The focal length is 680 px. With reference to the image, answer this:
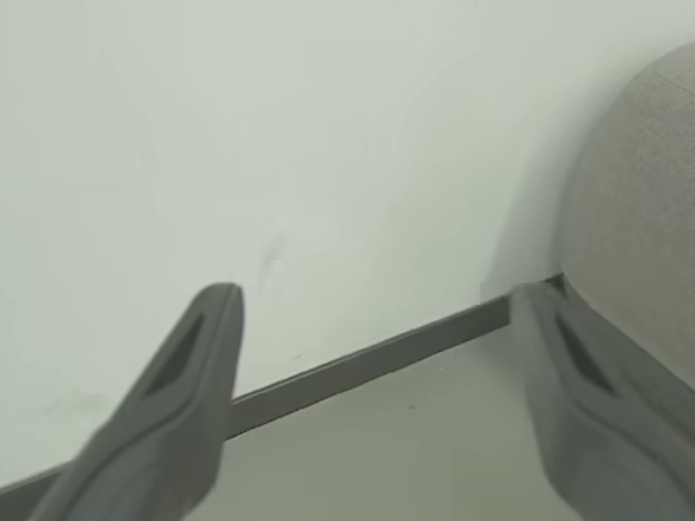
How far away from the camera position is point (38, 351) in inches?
20.66

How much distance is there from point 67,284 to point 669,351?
0.483 m

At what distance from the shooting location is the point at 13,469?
1.903 feet

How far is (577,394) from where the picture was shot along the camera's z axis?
83mm

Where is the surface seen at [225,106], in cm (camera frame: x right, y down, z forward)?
(-8.4, -10.7, 47.2)

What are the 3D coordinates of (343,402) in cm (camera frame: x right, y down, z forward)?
(-0.2, 14.3, 69.7)

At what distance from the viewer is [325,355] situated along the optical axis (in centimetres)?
67.7

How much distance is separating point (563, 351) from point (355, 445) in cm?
59.1

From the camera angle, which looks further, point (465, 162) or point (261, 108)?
point (465, 162)

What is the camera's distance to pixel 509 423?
67.0cm

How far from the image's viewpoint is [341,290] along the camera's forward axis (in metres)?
0.632

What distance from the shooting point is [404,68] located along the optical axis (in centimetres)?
51.7

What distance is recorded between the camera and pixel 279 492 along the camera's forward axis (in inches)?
24.54

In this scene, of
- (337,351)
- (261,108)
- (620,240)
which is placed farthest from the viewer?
(337,351)

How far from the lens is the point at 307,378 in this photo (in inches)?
26.77

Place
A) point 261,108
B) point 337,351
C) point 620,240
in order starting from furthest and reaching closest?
1. point 337,351
2. point 620,240
3. point 261,108

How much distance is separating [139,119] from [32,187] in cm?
8.0

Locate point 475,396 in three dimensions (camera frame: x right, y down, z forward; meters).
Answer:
(0.131, 0.140, 0.698)

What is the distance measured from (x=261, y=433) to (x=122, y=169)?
313mm

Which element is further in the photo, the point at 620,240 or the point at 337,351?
the point at 337,351

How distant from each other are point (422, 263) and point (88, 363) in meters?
0.305

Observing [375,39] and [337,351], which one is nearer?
[375,39]

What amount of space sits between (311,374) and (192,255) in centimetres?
20.4
